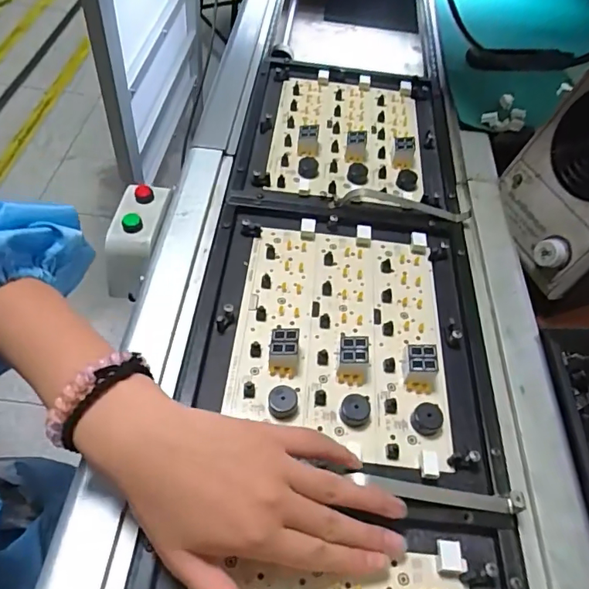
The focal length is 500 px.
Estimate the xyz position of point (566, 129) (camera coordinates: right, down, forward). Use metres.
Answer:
(0.285, -0.173, 0.520)

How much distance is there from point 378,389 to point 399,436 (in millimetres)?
38

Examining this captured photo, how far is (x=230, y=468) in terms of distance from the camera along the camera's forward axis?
26.4 centimetres

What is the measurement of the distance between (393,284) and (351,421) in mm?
141

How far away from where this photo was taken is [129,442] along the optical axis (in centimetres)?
26.1

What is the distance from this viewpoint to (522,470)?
34.3 centimetres

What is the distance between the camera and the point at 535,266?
0.541m

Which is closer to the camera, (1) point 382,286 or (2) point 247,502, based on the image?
(2) point 247,502

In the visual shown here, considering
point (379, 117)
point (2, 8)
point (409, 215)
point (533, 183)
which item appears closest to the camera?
point (409, 215)

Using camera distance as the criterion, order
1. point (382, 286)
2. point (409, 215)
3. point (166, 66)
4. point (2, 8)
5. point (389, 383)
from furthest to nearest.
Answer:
point (2, 8), point (166, 66), point (409, 215), point (382, 286), point (389, 383)

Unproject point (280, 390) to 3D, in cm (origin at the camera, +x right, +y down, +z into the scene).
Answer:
(-1.0, 7.0, 36.0)

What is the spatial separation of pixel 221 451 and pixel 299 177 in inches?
13.04

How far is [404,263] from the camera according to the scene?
46.5cm

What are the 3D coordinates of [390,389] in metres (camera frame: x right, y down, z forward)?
(0.075, 0.074, 0.384)

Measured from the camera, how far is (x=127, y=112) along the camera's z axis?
1027 mm

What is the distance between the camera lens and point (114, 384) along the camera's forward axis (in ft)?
0.901

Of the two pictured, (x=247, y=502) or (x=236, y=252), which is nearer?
(x=247, y=502)

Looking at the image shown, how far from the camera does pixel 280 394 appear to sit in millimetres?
359

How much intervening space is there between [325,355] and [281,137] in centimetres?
28.8

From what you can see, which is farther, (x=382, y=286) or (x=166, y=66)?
(x=166, y=66)

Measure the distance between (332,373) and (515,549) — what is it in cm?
16.4

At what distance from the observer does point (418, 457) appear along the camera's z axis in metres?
0.350

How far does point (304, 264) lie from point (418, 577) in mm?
258
